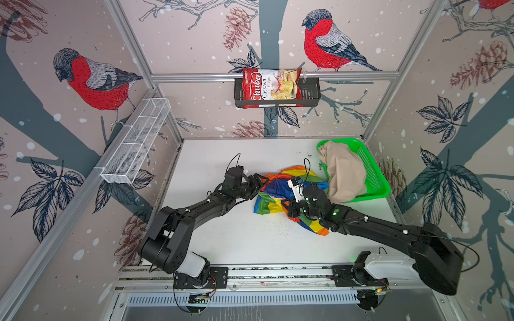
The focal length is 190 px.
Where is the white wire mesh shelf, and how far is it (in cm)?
(136, 138), 81.0 cm
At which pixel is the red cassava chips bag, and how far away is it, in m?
(269, 90), 0.911 m
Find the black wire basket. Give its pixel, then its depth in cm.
(309, 88), 98.0 cm
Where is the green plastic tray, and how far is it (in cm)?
(376, 186), 96.4 cm
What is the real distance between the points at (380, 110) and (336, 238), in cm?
75.2
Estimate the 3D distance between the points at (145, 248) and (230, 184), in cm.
31.6
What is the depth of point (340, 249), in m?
0.827
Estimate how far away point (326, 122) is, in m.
1.226
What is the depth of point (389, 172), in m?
1.061
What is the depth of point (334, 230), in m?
0.596
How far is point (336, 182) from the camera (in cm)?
84.5
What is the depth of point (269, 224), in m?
0.888
